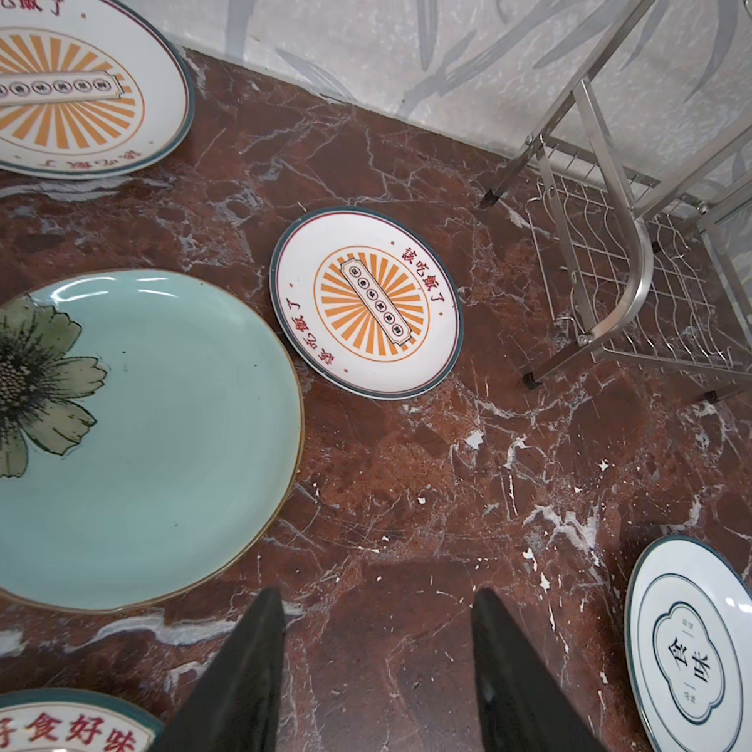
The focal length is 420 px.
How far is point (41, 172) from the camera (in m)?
0.286
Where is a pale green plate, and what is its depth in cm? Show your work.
Pixel: (110, 443)
Endpoints: (64, 280), (155, 602)
Size in the image = √((155 − 64)² + (602 − 280)²) = 335 px
Actual size ≈ 19.1 cm
Depth = focal length × actual size ÷ size in the image = 420 × 19.1 ÷ 335 = 23.9 cm
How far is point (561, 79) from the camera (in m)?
0.532
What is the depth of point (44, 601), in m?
0.207
